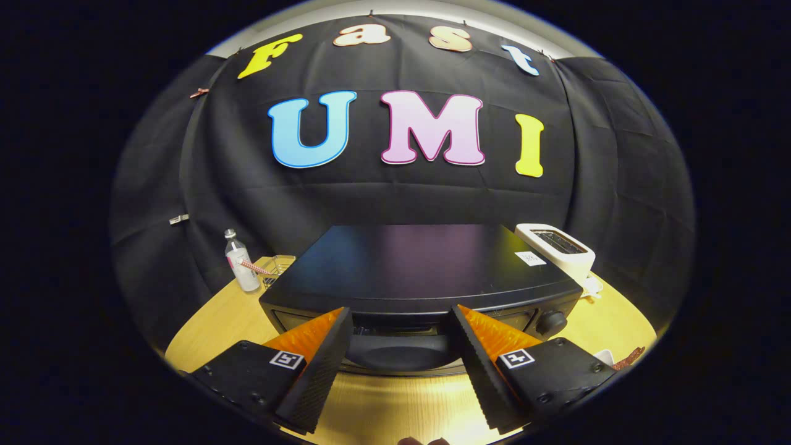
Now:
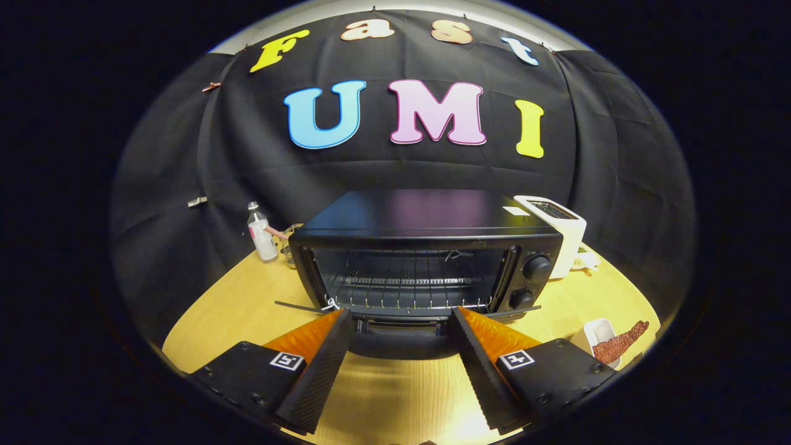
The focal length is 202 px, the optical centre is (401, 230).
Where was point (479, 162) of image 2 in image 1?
[477, 184]
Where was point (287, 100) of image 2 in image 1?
[271, 111]
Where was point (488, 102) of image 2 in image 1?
[487, 117]
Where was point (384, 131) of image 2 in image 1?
[375, 149]
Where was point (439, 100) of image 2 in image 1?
[435, 114]
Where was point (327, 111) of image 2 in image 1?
[314, 125]
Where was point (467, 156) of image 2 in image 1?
[464, 177]
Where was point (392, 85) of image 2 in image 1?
[384, 97]
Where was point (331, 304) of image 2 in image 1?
hidden
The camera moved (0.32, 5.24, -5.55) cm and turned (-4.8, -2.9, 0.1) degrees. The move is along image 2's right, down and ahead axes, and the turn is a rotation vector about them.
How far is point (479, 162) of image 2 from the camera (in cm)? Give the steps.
Match in image 1: (477, 184)
Lens distortion: too large to triangulate
Depth ≈ 69.6 cm
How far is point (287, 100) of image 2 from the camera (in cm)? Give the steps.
Match in image 1: (271, 111)
Lens distortion: too large to triangulate
Depth ≈ 51.4 cm
